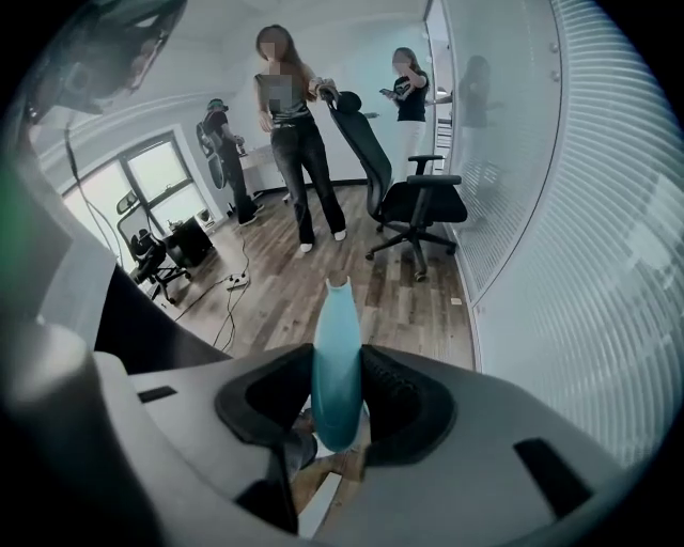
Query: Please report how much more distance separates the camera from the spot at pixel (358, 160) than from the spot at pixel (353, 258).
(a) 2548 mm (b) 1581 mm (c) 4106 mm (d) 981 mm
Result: (d) 981 mm
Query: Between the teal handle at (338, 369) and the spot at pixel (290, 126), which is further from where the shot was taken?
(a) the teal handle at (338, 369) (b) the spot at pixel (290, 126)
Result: (b) the spot at pixel (290, 126)
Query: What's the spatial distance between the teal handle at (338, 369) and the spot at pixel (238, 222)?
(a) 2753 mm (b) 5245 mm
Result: (a) 2753 mm
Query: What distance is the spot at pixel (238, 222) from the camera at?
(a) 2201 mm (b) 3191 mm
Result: (a) 2201 mm
